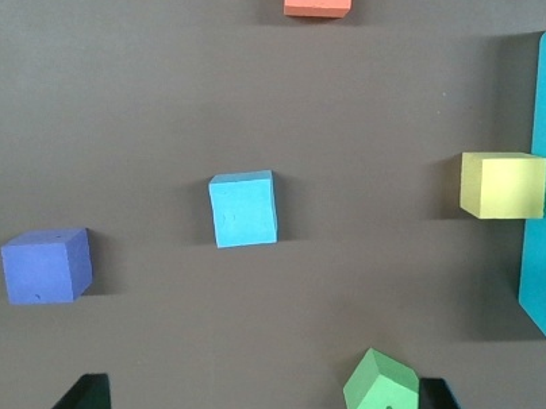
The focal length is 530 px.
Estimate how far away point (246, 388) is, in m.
0.591
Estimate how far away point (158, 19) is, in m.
0.512
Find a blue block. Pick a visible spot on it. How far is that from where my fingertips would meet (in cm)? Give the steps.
Where the fingertips would meet: pixel (268, 389), depth ≈ 16.4 cm
Blue block: pixel (46, 263), depth ≈ 49.6 cm
Ahead = object depth - fingertip depth = 49.6 - 16.4 = 33.2 cm
Right of the fingertips ≈ -23.4 cm
Down from the fingertips ≈ 0.2 cm
Distance = √(ahead² + right² + down²) = √(33.2² + (-23.4)² + 0.2²) = 40.6 cm
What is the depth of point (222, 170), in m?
0.543
